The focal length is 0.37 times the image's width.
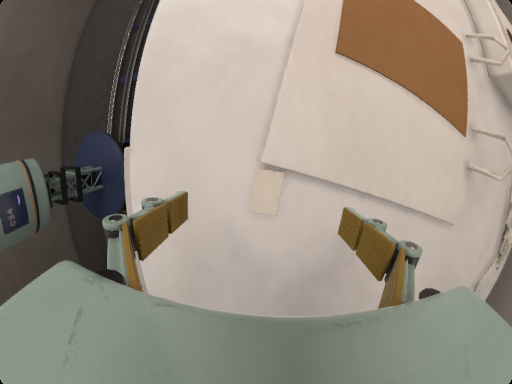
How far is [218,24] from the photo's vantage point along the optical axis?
0.231m

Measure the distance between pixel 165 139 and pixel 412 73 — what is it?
464mm

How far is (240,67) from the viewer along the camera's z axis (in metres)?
0.251

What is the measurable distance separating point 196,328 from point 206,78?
31.3 cm

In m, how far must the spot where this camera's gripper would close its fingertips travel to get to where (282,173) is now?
0.105

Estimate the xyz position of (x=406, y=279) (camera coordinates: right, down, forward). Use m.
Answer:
(0.075, 0.044, 0.068)

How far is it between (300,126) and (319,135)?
32 mm

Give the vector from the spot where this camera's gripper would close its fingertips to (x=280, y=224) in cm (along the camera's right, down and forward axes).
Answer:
(3.0, 2.9, 10.8)

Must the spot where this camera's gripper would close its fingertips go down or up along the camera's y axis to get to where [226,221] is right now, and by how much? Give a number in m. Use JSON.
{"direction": "down", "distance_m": 0.024}

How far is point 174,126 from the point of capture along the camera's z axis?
27.5 cm

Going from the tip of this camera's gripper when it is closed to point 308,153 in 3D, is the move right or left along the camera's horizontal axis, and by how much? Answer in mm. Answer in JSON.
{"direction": "right", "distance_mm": 68}

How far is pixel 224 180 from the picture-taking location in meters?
0.292

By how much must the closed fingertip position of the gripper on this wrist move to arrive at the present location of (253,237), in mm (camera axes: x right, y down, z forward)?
(-14, 52, 114)

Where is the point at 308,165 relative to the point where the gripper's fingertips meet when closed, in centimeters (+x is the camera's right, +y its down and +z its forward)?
(6.8, -6.3, 7.7)

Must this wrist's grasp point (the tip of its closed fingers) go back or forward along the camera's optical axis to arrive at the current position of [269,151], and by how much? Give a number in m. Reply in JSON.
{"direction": "forward", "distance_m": 0.074}

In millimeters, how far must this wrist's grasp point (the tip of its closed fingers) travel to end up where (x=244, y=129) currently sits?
142

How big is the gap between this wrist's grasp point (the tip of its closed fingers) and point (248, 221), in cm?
11.3

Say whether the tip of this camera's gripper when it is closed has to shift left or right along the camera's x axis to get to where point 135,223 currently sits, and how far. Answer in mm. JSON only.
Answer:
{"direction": "left", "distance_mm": 90}

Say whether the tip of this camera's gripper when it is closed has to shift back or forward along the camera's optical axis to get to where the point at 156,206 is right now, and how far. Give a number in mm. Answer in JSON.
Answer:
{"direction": "back", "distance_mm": 50}

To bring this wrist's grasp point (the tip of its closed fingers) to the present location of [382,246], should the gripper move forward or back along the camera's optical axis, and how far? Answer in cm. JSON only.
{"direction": "back", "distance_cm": 8.0}
